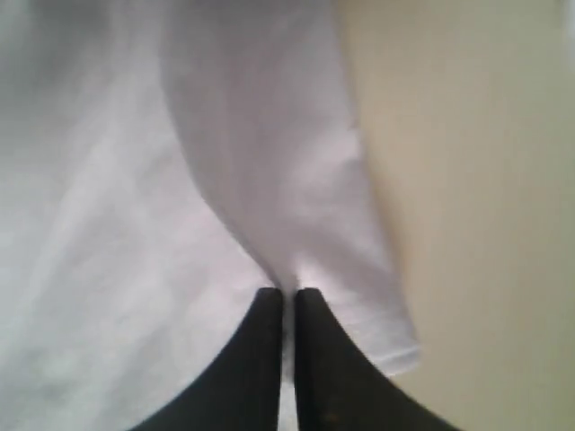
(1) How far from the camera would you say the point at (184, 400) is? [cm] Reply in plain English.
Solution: Looking through the camera, the point at (184, 400) is about 6.8cm away.
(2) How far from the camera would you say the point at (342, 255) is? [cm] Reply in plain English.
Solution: Looking through the camera, the point at (342, 255) is about 19.0cm away.
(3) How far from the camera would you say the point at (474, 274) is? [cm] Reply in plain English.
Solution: Looking through the camera, the point at (474, 274) is about 21.5cm away.
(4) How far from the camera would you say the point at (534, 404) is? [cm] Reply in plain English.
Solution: Looking through the camera, the point at (534, 404) is about 22.6cm away.
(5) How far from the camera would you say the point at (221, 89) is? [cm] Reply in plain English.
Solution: Looking through the camera, the point at (221, 89) is about 18.1cm away.
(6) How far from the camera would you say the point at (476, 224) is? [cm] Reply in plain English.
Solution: Looking through the camera, the point at (476, 224) is about 21.6cm away.
